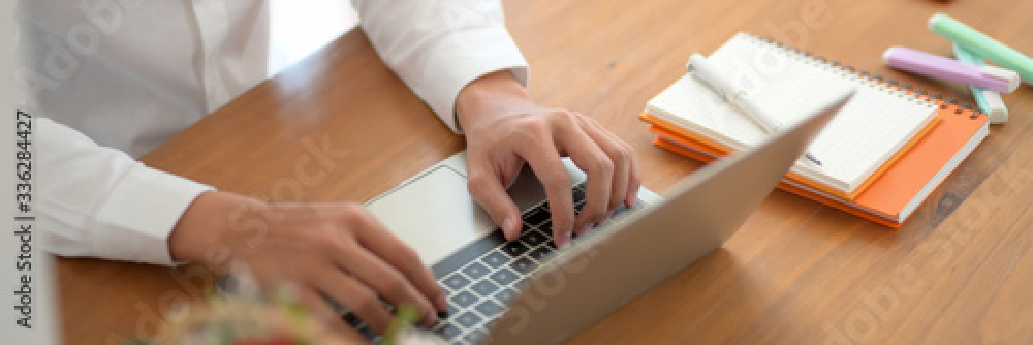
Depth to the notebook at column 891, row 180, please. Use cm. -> Roughly 111.3 centimeters
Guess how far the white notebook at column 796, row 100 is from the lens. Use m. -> Roughly 1.178 meters
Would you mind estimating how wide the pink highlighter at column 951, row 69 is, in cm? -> Roughly 1.4 centimeters
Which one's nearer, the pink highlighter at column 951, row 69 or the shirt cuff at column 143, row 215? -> The shirt cuff
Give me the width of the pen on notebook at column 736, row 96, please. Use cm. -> Roughly 1.3 centimeters
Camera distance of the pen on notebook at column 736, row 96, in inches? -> Roughly 45.9 inches
